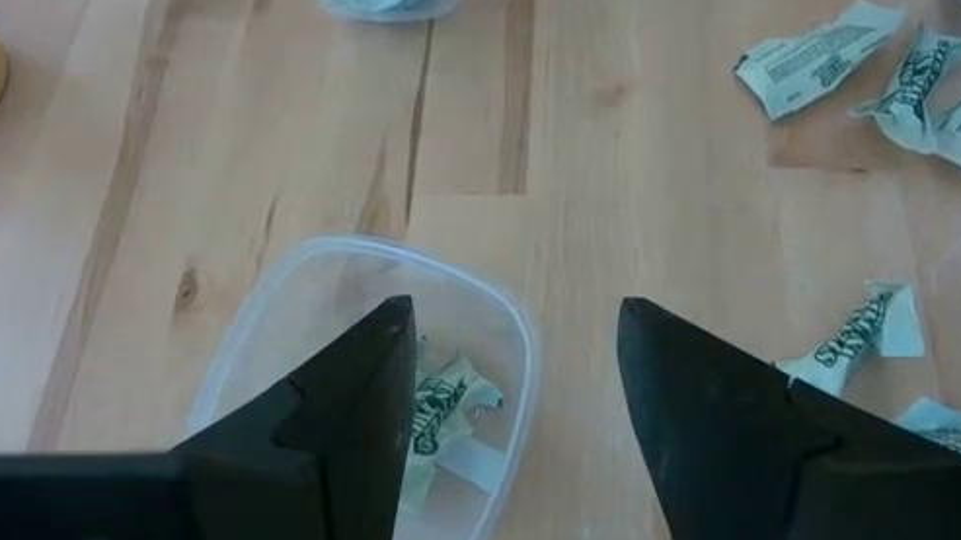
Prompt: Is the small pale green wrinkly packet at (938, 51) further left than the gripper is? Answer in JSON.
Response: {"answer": false}

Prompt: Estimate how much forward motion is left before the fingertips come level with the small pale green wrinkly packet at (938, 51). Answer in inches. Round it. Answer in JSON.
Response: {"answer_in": 5}

